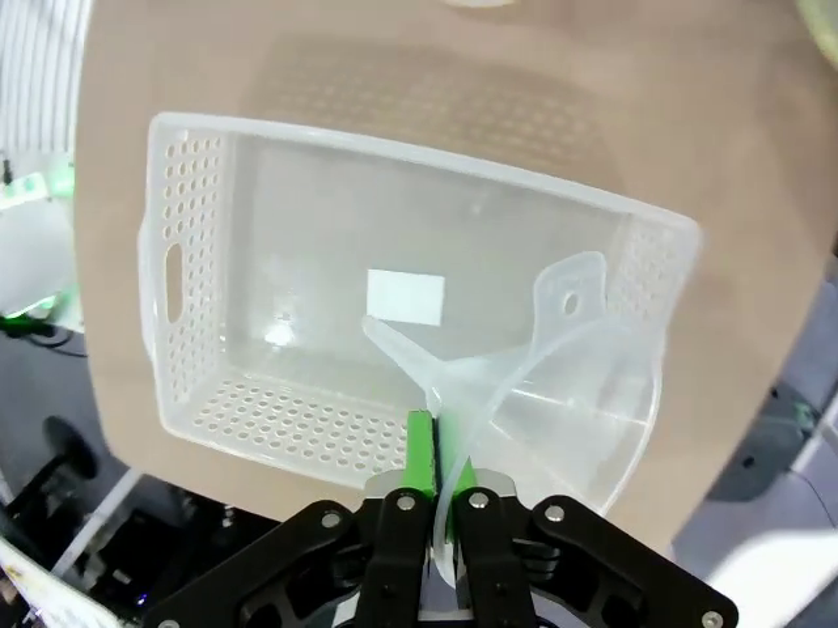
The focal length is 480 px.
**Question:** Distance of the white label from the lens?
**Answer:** 31.5 cm

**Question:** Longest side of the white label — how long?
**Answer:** 5.1 cm

